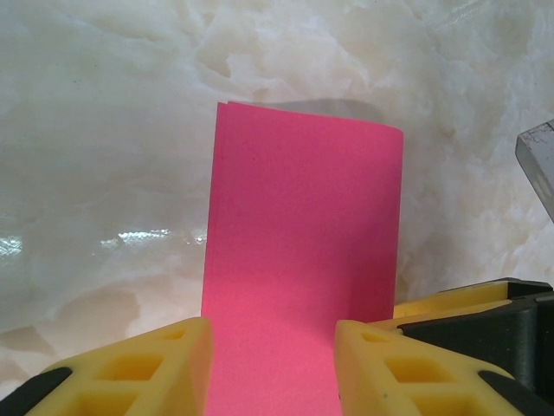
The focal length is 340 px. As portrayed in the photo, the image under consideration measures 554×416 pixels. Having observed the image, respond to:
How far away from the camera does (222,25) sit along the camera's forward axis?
0.135m

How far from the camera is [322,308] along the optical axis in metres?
0.132

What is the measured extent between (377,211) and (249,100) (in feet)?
0.227

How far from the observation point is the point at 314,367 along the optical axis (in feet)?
0.434

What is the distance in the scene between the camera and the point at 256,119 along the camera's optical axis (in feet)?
0.449

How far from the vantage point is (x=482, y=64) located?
0.753 feet

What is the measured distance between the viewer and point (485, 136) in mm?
231

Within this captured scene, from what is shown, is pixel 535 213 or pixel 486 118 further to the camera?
pixel 535 213

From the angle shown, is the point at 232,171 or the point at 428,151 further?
the point at 428,151

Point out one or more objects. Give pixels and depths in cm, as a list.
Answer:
- paper [304,235]: 13.4 cm

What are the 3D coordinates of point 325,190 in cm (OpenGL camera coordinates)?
(2.1, 0.8, -13.6)

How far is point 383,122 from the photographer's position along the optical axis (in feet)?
0.596

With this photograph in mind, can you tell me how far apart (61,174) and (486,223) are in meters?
0.250

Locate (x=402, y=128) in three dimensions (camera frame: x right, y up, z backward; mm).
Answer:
(73, 46, -189)

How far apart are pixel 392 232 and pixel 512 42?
21.7 cm

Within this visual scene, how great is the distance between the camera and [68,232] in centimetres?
10.9

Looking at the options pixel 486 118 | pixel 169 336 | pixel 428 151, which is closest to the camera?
pixel 169 336
